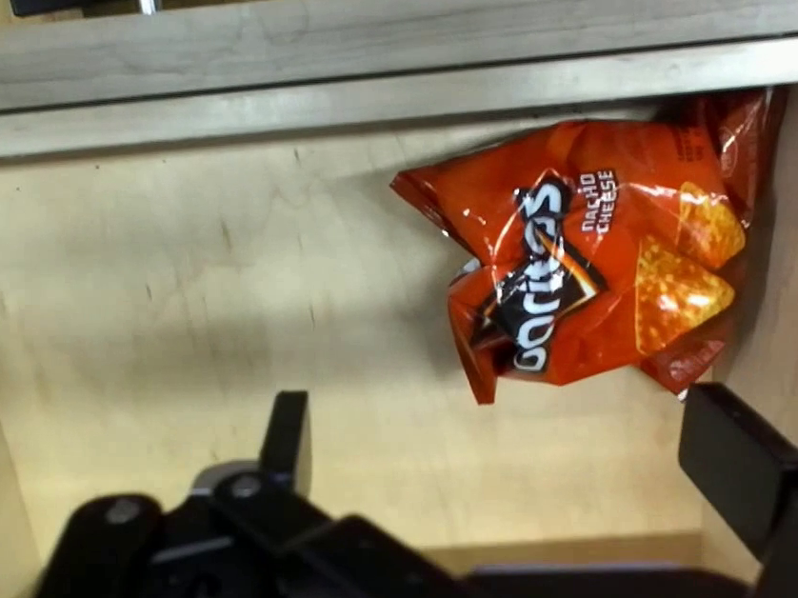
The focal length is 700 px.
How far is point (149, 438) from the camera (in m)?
0.342
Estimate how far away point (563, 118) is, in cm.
27.5
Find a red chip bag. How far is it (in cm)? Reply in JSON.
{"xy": [594, 261], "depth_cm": 25.4}
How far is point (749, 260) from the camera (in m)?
0.280
